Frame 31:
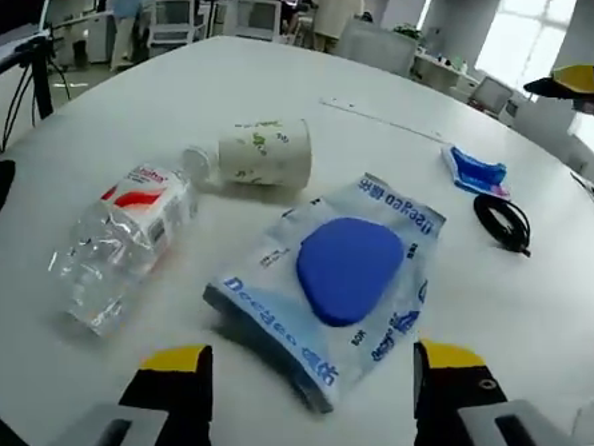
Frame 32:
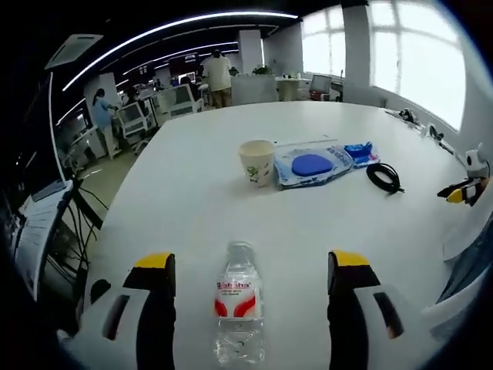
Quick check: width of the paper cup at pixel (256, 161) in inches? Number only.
2.3
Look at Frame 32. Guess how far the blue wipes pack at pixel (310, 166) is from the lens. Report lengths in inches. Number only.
14.4
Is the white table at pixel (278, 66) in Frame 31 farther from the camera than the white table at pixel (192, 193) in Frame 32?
Yes.
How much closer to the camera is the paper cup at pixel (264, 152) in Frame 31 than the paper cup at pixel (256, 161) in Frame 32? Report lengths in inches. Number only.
2.4
